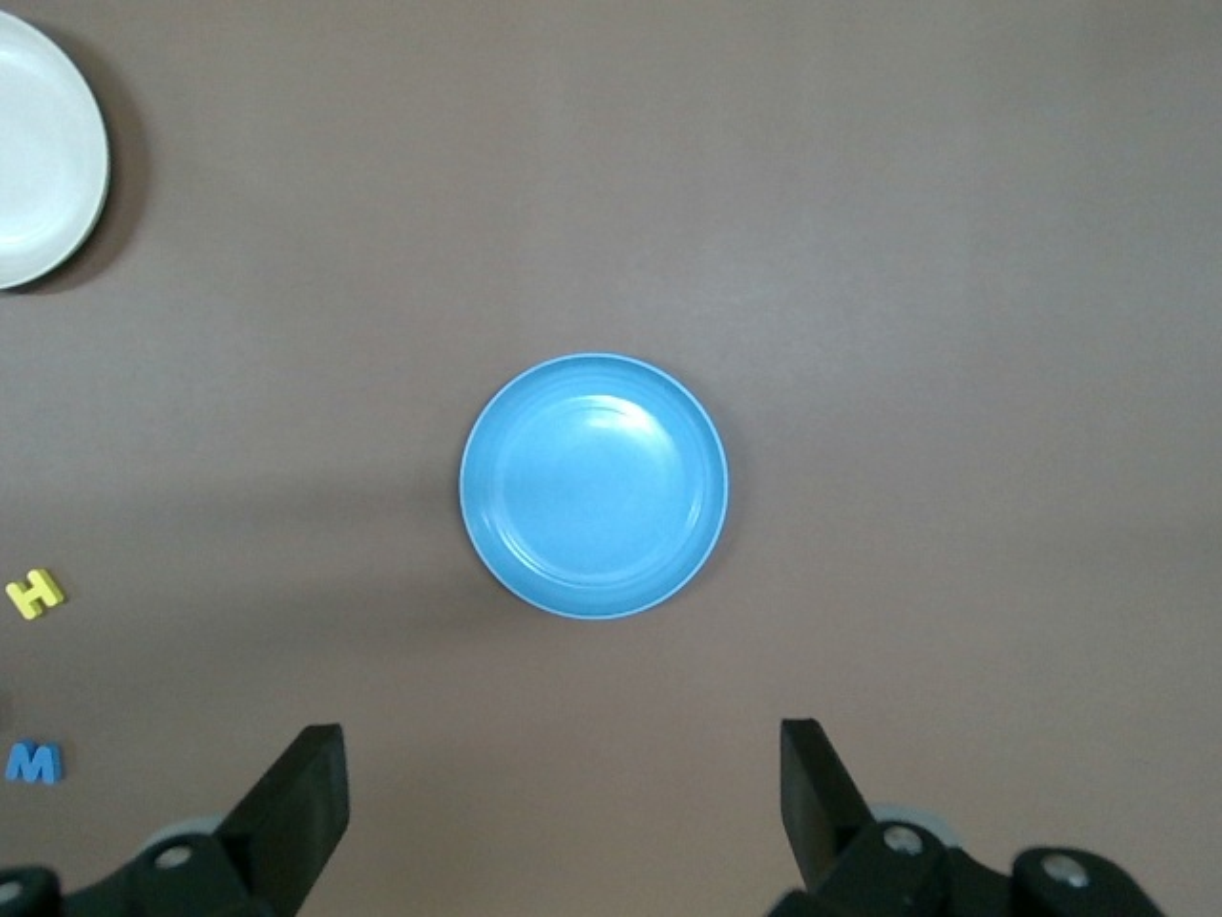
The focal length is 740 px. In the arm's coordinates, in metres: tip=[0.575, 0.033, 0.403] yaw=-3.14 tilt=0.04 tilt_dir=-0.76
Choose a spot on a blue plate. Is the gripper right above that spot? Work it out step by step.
Blue plate: pixel (596, 476)
Going straight down, the gripper lands at: (612, 495)
Offset right in the image: about -0.011 m
Offset up in the image: about 0.015 m
Image right, in the arm's axes = (cos(yaw), sin(yaw)) = (cos(-3.14), sin(-3.14)) = (-1.000, -0.002)
Image up, in the arm's axes = (-sin(yaw), cos(yaw)) = (0.002, -1.000)
Move = offset right * image right + offset up * image up = -0.011 * (-1.000, -0.002) + 0.015 * (0.002, -1.000) = (0.011, -0.015) m
Target = tip + move = (0.575, 0.033) + (0.011, -0.015) = (0.586, 0.018) m
Length of the move = sqrt(0.011^2 + (-0.015)^2) = 0.019 m
Lined up (within 0.02 m)? 0.019 < 0.02, so yes
